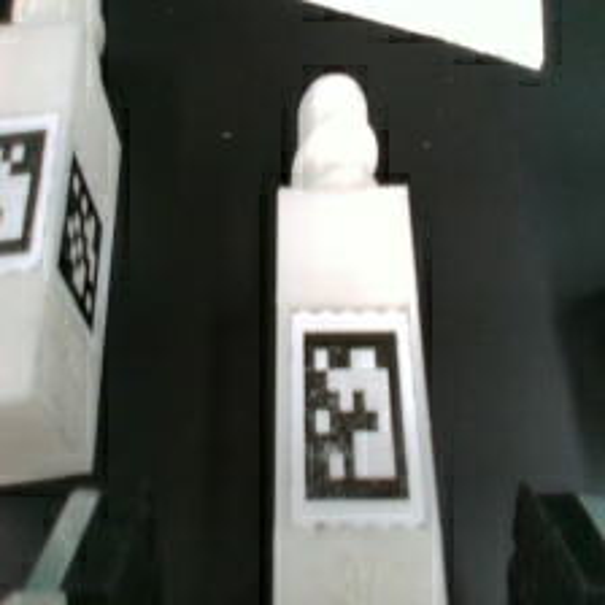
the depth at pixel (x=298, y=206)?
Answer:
9.8 cm
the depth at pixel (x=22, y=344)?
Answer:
8.7 cm
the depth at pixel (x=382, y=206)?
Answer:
9.8 cm
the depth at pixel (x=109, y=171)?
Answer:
12.9 cm
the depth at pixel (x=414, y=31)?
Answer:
15.6 cm
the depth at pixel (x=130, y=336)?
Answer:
12.1 cm
